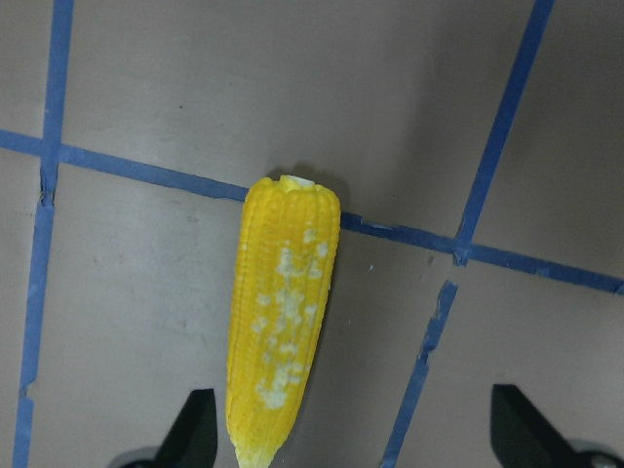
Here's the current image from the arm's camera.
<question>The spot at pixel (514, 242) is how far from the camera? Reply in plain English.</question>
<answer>265 mm.</answer>
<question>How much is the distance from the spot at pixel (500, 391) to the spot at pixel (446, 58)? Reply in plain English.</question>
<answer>approx 172 mm</answer>
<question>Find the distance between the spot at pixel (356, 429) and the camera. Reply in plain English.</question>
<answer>It's about 297 mm away.</answer>
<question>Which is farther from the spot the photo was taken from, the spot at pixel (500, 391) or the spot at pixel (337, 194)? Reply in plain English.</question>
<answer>It would be the spot at pixel (337, 194).</answer>
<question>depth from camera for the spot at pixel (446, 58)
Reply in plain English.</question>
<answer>That's 237 mm.</answer>
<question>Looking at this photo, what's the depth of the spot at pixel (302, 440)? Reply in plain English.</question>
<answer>299 mm, roughly.</answer>
